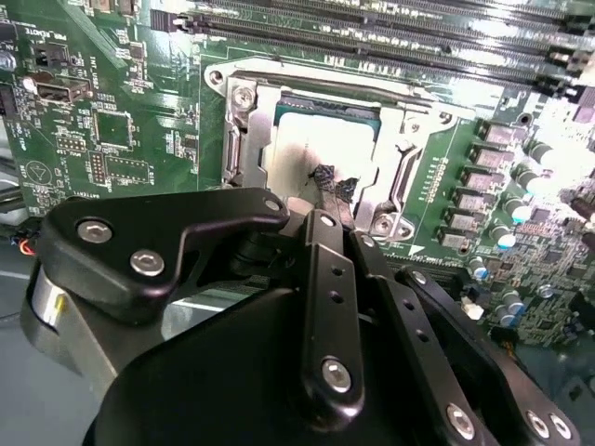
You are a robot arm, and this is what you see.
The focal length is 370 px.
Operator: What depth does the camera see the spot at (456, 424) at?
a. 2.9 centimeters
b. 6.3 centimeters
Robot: b
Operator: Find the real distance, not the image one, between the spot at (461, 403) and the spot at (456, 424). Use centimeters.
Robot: 0.7 centimeters
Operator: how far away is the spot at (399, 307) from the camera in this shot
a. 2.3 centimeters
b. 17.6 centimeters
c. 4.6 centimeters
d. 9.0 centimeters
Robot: d
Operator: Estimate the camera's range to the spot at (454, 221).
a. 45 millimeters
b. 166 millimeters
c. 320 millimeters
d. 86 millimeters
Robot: b
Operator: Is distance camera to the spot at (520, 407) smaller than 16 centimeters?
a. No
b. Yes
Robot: b
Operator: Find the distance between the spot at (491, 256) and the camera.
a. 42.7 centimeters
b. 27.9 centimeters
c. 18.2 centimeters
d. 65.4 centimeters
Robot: c
